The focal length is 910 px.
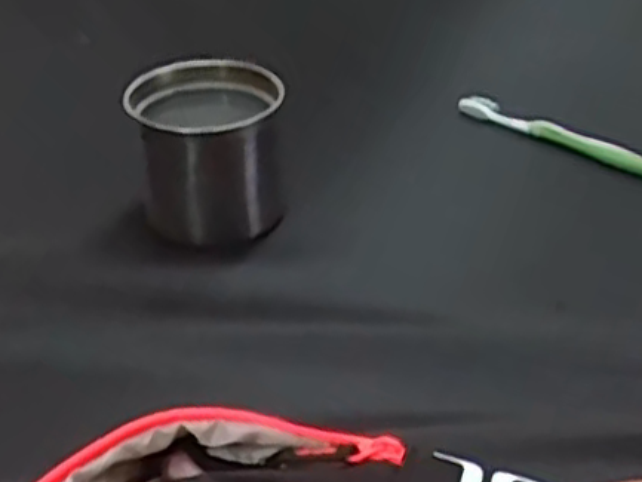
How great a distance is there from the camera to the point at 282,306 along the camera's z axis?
0.55m

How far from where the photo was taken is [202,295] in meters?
0.56

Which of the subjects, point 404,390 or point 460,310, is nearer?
point 404,390

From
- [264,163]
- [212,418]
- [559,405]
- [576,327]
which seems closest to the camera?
[212,418]

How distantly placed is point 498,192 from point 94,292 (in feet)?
1.41

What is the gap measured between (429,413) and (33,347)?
227mm

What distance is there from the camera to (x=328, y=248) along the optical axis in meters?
1.04

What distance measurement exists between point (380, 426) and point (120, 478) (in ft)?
0.45

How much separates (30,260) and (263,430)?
0.26 m

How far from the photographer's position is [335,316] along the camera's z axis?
0.53m

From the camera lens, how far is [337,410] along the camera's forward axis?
48.3 centimetres

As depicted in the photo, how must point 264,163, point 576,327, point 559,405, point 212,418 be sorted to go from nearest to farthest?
point 212,418, point 559,405, point 576,327, point 264,163

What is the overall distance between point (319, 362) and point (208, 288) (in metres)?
0.11

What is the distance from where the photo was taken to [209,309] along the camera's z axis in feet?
1.80

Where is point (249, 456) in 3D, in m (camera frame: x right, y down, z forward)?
(-0.033, 0.101, 0.427)

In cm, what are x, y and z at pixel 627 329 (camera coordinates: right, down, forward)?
(18.2, 5.3, 53.4)

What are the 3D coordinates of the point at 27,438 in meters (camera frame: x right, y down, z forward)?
(-0.154, 0.103, 0.479)

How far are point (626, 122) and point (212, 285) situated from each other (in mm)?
632

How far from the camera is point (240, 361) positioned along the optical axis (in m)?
0.51

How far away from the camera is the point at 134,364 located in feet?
1.68

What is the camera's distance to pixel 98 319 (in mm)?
538

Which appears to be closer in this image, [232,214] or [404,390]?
[404,390]

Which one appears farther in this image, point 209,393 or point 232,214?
point 232,214
